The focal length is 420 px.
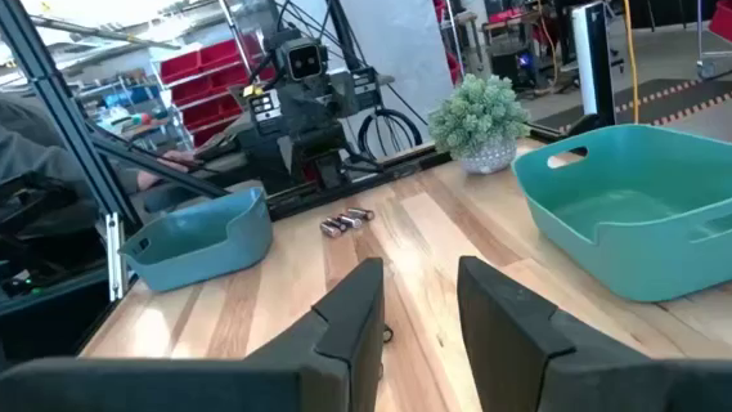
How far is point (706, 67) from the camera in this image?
2881 mm

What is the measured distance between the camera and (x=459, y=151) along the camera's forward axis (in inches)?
24.07

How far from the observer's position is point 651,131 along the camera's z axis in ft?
1.363

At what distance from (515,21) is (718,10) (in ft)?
4.584

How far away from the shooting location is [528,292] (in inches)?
3.23

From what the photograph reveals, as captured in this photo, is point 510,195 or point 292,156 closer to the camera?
point 510,195

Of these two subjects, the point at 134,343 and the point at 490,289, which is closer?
the point at 490,289

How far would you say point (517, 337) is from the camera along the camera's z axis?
0.068 metres

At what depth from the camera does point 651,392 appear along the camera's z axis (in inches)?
1.50

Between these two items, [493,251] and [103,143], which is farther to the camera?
[103,143]

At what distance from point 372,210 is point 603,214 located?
33.2 cm

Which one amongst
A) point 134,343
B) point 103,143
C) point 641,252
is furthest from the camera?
point 103,143

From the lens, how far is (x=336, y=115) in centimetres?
59.0

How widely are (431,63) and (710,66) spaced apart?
7.506 ft

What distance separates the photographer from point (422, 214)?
1.934ft

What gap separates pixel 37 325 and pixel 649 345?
844 mm

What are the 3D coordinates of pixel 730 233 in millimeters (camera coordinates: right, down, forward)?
(250, 19, 278)

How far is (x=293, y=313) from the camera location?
0.455 meters

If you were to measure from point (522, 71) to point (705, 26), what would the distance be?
1405 mm

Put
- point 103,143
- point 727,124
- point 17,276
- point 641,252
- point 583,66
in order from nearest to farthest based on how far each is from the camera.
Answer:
point 641,252, point 583,66, point 103,143, point 17,276, point 727,124

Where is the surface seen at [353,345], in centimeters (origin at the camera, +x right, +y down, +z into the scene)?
(-0.2, 2.2, 6.5)

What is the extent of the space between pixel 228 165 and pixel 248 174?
0.042 metres

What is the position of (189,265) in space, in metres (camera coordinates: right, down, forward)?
(-0.246, 0.084, 0.594)
